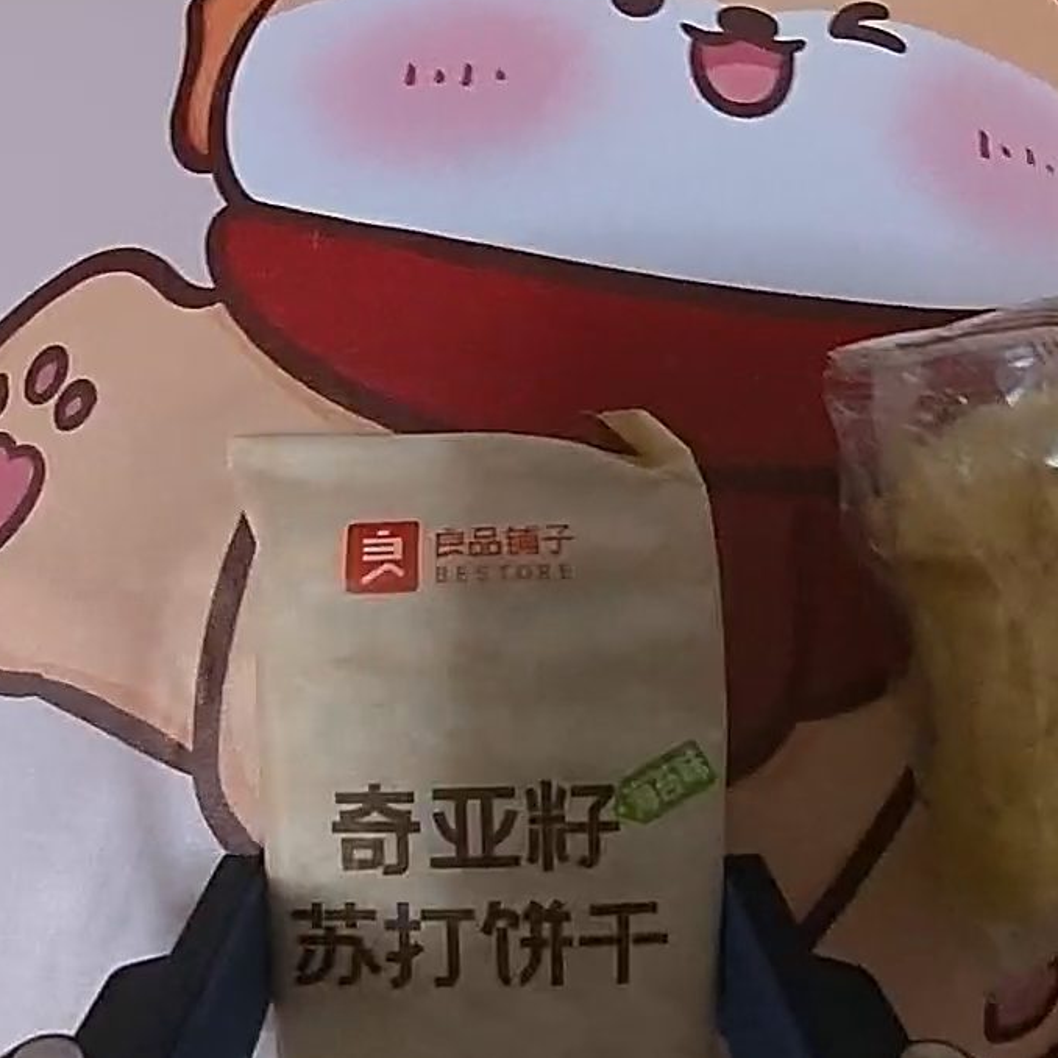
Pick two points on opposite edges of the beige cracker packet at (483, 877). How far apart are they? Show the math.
True span ≈ 5.4 cm
Endpoints: (270, 890), (720, 863)
Apparent span = √((720 − 270)² + (890 − 863)²) = 451 px
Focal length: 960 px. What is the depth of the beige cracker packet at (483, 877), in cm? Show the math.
Depth = focal length × true span ÷ apparent span = 960 × 5.4 ÷ 451 = 11.5 cm
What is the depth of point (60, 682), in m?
0.127
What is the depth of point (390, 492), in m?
0.114
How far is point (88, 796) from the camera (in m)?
0.125
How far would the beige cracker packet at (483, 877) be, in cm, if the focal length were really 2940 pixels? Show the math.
Depth = focal length × true span ÷ apparent span = 2940 × 5.4 ÷ 451 = 35.2 cm
